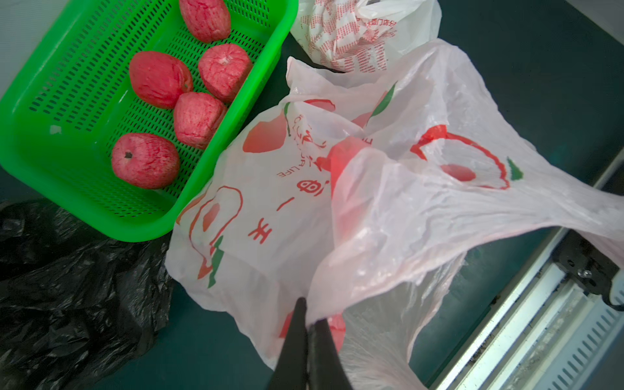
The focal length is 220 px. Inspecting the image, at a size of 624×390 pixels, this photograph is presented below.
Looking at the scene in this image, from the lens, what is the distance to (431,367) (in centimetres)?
29.9

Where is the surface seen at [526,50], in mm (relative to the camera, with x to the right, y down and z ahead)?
(355, -213, 355)

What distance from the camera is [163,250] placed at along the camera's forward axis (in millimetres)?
282

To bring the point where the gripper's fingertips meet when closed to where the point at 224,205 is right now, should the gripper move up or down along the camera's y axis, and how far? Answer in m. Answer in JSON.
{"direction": "up", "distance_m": 0.038}

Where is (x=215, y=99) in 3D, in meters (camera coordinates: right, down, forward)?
(-0.125, -0.114, 0.292)

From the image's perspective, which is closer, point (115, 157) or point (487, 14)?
point (115, 157)

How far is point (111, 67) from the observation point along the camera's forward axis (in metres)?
0.317

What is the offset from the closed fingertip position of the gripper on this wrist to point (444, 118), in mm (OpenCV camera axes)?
(74, -87, 24)

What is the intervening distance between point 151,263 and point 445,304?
1.301 ft

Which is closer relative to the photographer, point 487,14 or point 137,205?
point 137,205

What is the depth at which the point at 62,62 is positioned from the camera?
0.273 meters

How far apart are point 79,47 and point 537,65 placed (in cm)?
67.0

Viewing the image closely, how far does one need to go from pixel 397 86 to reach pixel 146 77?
1.006 ft

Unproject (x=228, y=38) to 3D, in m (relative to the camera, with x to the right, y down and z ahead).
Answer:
(-0.134, -0.235, 0.361)

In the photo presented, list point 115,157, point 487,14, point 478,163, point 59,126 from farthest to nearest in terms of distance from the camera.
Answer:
1. point 487,14
2. point 59,126
3. point 115,157
4. point 478,163

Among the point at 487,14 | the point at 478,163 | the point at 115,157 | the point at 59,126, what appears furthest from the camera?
the point at 487,14

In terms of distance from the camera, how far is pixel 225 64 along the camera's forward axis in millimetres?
286

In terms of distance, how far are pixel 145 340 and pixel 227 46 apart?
36.8 centimetres

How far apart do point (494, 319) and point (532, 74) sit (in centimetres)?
36.1

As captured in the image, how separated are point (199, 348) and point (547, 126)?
23.89 inches

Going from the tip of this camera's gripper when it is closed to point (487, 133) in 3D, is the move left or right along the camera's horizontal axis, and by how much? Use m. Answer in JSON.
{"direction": "right", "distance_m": 0.100}

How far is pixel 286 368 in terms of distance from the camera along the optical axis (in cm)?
6.1

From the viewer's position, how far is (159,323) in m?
0.277

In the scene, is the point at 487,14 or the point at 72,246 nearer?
the point at 72,246

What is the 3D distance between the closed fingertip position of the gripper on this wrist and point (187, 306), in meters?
0.300

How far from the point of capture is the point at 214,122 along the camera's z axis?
28.7 centimetres

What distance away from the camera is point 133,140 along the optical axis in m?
0.268
